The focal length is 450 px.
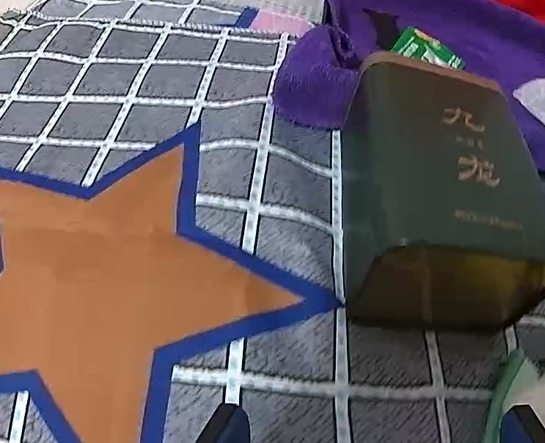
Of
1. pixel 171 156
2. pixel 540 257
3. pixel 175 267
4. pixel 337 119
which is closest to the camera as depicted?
pixel 540 257

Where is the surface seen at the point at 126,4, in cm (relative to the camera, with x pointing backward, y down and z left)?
(-31.4, -17.1, 12.2)

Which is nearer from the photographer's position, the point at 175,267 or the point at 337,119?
the point at 175,267

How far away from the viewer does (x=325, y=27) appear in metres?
0.26

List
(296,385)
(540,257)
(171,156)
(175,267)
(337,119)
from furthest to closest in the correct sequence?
(337,119)
(171,156)
(175,267)
(296,385)
(540,257)

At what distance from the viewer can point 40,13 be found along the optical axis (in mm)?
300

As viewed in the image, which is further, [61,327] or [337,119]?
[337,119]

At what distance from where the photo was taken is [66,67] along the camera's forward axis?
0.27 metres

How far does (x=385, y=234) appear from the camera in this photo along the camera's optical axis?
144mm

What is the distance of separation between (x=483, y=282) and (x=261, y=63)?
0.663 ft

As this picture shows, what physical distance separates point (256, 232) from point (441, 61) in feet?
0.67

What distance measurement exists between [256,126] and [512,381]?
0.591ft

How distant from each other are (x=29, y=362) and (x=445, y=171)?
178 millimetres

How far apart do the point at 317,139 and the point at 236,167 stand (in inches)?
2.24

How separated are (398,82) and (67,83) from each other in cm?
20.0

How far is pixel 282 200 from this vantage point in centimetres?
21.2

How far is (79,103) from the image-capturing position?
24.8 centimetres

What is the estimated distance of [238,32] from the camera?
0.31 meters

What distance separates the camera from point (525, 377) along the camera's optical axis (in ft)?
0.55

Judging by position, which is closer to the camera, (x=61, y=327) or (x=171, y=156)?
(x=61, y=327)

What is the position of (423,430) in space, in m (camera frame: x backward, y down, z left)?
(-0.156, 0.082, -0.058)

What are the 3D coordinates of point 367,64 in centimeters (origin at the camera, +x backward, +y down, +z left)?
(-20.9, -7.8, -4.3)

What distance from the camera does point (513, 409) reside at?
0.09m
